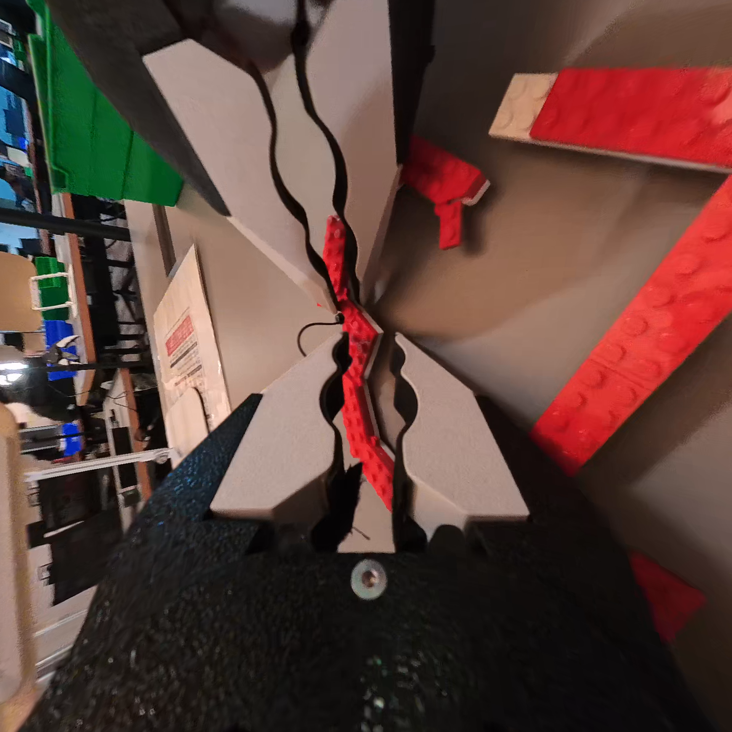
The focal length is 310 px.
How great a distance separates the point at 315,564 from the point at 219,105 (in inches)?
4.60

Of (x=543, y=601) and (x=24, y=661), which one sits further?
(x=24, y=661)

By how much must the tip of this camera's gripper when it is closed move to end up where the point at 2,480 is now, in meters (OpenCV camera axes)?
(-0.332, 0.119, 0.128)

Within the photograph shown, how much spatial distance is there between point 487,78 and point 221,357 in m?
0.287

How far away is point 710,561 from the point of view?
86mm

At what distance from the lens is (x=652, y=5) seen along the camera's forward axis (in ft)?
0.278

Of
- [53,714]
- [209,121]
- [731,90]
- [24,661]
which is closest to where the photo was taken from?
[53,714]

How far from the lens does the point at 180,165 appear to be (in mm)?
94

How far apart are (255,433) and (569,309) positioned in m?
0.107

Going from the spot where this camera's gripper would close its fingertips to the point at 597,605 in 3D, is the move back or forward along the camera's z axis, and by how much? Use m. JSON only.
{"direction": "back", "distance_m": 0.102}

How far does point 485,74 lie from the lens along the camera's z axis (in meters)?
0.116

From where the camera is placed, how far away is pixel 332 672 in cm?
4.1

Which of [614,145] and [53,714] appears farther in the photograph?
[614,145]

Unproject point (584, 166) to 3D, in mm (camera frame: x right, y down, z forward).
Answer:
(70, -64, 98)

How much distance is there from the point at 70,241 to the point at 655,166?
1988 millimetres

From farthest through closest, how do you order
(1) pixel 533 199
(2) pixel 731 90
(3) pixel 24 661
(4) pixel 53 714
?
1. (3) pixel 24 661
2. (1) pixel 533 199
3. (2) pixel 731 90
4. (4) pixel 53 714

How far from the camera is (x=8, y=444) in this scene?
30.0cm

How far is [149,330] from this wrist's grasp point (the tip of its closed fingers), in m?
0.491

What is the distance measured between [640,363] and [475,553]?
6.6 cm

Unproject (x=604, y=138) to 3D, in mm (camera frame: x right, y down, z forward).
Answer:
(64, -61, 83)

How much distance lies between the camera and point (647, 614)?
0.049 metres

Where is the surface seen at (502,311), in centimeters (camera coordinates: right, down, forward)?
(5.3, -2.1, 11.9)

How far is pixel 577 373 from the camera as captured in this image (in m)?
0.091

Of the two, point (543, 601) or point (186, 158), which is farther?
point (186, 158)

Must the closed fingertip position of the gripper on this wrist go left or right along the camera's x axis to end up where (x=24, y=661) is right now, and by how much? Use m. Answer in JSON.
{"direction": "left", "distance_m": 0.256}

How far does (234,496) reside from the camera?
6.6 centimetres

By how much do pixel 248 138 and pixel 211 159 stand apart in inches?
0.53
